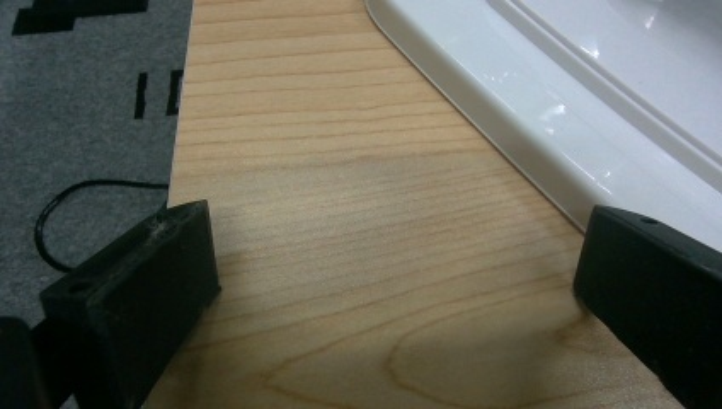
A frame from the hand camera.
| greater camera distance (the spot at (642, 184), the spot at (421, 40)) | the spot at (421, 40) |
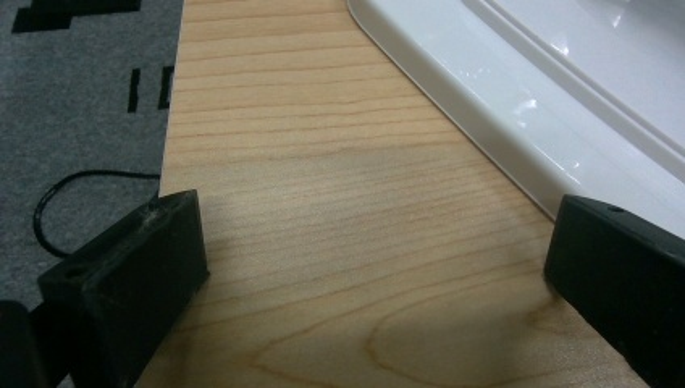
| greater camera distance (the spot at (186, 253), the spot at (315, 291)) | the spot at (315, 291) |
